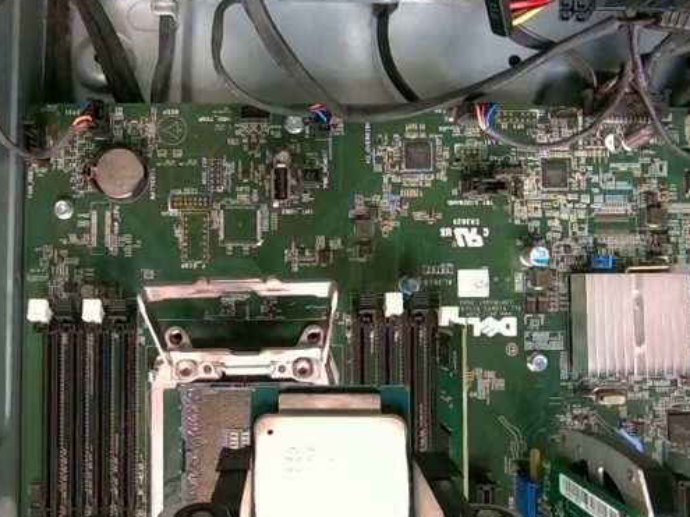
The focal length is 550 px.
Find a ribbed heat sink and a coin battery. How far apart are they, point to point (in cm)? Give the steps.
Ribbed heat sink: pixel (630, 326), depth ≈ 21.7 cm
Coin battery: pixel (121, 173), depth ≈ 22.1 cm
Difference across the image ≈ 21.2 cm
Depth difference = 22.1 - 21.7 = 0.4 cm
Total distance = √(difference across the image² + depth difference²) = √(21.2² + 0.4²) = 21.2 cm
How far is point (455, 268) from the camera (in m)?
0.228
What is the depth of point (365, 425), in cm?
13.9
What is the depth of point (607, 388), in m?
0.227
